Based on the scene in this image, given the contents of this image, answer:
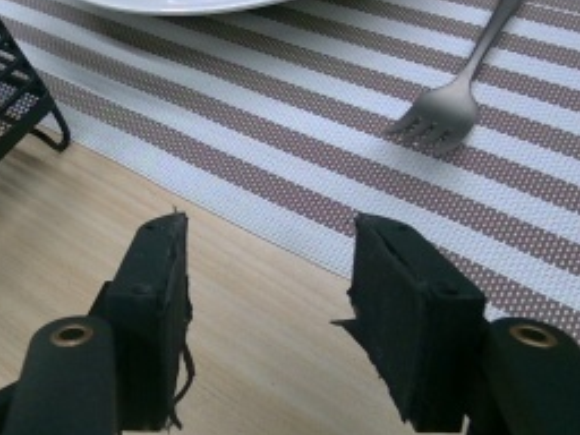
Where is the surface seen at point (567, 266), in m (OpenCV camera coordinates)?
(0.086, 0.015, 0.166)

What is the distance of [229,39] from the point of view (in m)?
0.23

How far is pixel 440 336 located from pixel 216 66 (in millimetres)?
181

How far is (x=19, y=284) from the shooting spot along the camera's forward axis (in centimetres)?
16.7

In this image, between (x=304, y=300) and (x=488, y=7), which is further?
(x=488, y=7)

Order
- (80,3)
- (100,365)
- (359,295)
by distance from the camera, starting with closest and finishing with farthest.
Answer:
(100,365) < (359,295) < (80,3)

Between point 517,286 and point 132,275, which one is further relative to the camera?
point 517,286

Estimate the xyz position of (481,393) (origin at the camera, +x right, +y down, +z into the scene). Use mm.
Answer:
(27, 25, 73)

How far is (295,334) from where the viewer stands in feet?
0.51

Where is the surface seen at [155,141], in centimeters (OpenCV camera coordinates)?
(-5.6, -3.2, 20.0)

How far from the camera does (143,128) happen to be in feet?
0.67

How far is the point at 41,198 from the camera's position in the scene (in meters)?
0.19

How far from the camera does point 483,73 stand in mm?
213

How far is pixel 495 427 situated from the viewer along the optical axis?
0.229ft

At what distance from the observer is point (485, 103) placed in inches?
8.03

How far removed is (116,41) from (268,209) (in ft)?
0.42

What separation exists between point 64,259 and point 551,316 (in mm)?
162

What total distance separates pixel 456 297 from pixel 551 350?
0.042 ft

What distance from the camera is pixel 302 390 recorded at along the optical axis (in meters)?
0.15

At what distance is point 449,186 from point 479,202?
1.1 cm

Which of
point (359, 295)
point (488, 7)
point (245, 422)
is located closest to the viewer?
point (359, 295)

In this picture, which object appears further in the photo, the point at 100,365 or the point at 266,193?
the point at 266,193

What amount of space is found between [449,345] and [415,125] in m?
0.13
